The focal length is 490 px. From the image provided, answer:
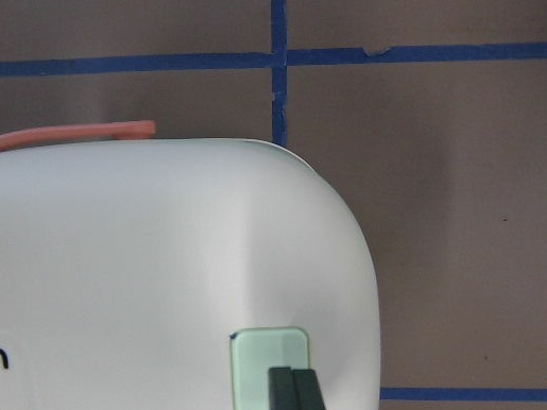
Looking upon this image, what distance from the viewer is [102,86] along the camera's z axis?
32.7cm

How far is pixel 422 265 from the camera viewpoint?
340 millimetres

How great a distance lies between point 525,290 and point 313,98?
0.196 meters

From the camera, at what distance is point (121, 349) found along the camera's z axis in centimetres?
16.4

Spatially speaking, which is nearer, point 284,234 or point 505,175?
point 284,234

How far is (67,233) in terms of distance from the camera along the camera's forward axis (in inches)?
6.36

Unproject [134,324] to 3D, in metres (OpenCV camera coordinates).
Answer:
(-0.047, 0.040, 0.163)

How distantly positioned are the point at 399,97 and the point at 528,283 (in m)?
0.155

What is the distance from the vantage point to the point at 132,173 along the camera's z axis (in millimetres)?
168

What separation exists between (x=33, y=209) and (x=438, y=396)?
31.0 centimetres

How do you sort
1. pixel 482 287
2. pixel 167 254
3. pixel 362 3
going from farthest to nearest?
pixel 482 287 → pixel 362 3 → pixel 167 254

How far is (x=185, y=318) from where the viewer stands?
161 mm

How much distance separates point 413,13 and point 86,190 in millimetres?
241

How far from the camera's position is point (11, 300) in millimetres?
162

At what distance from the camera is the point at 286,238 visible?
0.533 ft

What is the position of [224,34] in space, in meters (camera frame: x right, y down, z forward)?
(-0.032, -0.110, 0.319)

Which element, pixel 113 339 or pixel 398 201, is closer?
pixel 113 339

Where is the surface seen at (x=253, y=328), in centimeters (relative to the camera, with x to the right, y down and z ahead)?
(-0.7, 4.0, 15.8)

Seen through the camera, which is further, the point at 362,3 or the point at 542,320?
the point at 542,320

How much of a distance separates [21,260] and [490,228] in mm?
287

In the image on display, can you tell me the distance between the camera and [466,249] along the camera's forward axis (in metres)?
0.337

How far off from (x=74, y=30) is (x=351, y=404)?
0.936 feet

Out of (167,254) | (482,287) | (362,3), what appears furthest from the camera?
(482,287)
